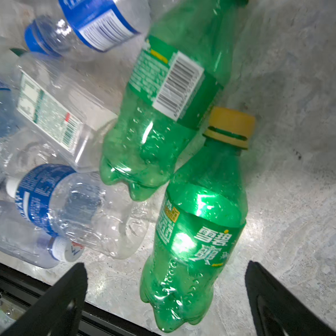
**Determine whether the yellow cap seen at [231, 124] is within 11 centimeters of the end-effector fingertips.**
yes

